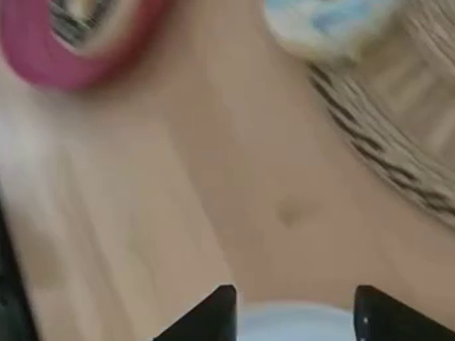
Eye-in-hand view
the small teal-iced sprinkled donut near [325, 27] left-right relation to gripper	Right.
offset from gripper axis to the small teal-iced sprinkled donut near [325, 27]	0.9 inches right / 3.1 inches up.
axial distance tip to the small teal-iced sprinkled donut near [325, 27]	6.6 inches.
